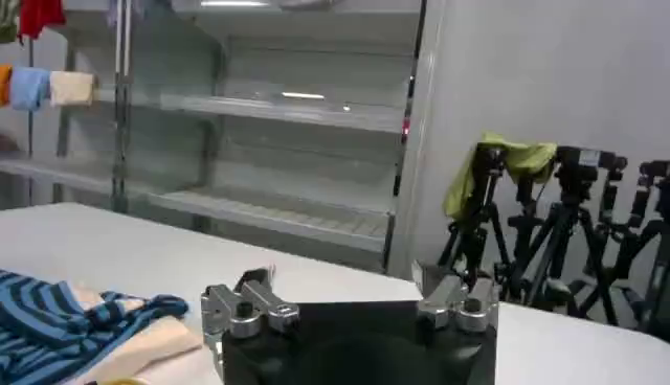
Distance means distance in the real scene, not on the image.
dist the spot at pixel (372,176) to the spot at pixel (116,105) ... 95 centimeters
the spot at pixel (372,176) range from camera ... 141 centimeters
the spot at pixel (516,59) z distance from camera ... 140 centimeters
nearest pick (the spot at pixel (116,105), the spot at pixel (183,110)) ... the spot at pixel (116,105)
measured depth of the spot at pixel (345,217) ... 131 centimeters
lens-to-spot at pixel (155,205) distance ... 135 centimeters
